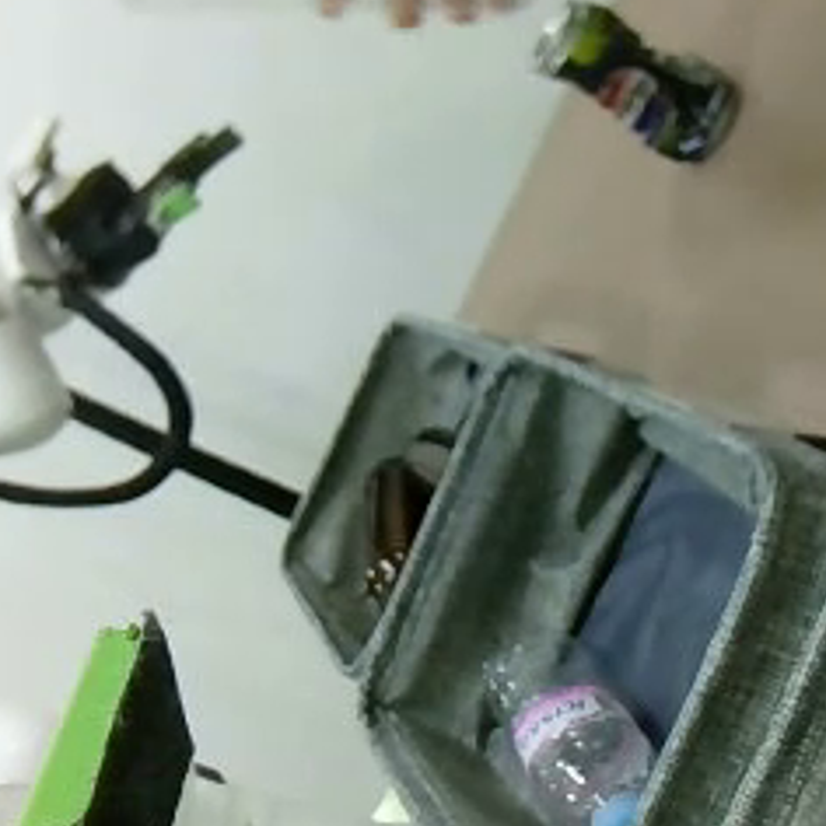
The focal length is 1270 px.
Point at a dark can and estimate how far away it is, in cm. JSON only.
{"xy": [642, 89], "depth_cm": 80.4}
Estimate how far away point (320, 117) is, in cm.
170.8
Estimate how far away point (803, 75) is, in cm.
74.9
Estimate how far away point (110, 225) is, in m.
1.024
